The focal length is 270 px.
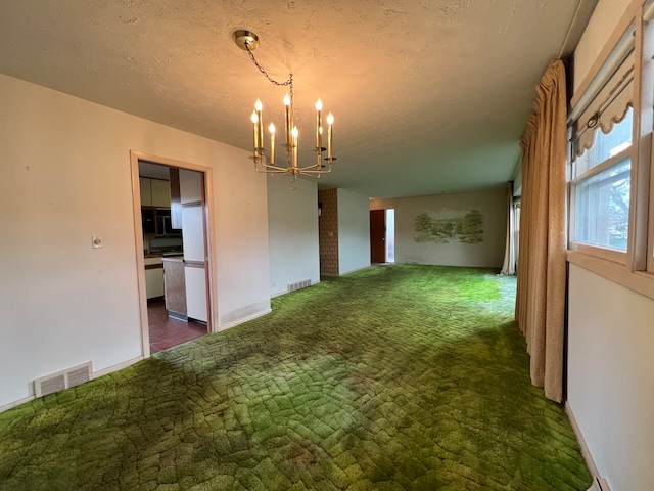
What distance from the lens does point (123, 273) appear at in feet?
8.47

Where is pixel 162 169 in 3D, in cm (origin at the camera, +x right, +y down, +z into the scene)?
(-290, -135, 480)

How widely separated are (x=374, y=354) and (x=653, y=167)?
2308mm

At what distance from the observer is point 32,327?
6.77ft

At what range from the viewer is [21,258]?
2.02 metres

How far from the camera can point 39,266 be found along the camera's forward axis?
2100 millimetres

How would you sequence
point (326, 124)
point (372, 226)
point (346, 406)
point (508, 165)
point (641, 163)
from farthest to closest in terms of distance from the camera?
point (372, 226) > point (508, 165) > point (326, 124) > point (346, 406) > point (641, 163)

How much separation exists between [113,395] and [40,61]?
2400 mm

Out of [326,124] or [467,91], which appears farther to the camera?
[326,124]

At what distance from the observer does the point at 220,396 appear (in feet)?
6.81

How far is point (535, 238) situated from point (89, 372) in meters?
3.97

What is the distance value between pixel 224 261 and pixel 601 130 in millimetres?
3566

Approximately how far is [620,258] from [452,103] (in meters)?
1.83

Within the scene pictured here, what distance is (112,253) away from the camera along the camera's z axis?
2.51m

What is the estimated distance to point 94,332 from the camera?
2396 millimetres

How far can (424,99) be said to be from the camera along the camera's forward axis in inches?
93.3

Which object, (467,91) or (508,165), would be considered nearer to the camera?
(467,91)

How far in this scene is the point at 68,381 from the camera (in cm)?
223

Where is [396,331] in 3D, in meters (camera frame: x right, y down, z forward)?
(0.84, 1.03, 3.26)

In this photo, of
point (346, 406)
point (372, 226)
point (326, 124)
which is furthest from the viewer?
point (372, 226)

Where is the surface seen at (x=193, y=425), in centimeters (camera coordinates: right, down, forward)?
(-87, 117, 177)

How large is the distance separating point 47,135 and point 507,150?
522 centimetres

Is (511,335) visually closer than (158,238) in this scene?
Yes
